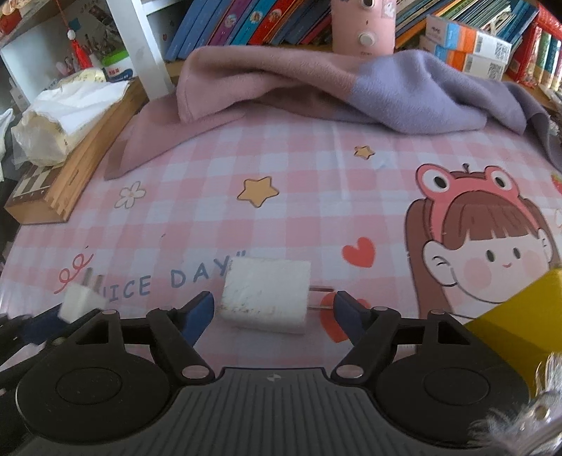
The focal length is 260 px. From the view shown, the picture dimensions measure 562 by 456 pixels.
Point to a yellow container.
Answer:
(519, 326)

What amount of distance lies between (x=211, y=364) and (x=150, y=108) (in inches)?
10.68

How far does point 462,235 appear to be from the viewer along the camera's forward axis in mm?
174

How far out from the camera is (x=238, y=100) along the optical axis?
25.2 centimetres

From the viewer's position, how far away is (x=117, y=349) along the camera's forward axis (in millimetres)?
59

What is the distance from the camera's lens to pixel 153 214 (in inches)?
8.95

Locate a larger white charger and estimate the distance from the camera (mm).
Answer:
(266, 294), 132 mm

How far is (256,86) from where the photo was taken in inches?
9.52

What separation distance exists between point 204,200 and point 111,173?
148mm

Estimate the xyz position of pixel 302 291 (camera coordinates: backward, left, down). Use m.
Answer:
(-0.131, -0.015, 0.029)

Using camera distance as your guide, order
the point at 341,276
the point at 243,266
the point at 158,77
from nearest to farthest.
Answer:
the point at 243,266
the point at 341,276
the point at 158,77

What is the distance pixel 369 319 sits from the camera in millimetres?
93

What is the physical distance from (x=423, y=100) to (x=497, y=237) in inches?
5.87

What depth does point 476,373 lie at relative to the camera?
44mm

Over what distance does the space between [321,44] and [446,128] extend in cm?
22.9

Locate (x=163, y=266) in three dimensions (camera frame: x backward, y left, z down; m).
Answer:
(-0.196, 0.087, 0.026)

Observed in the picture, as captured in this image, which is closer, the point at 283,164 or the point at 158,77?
the point at 283,164

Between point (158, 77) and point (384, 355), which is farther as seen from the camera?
point (158, 77)

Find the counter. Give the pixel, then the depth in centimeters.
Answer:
[281,147], 25.0 centimeters

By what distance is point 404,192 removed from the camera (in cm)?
20.4
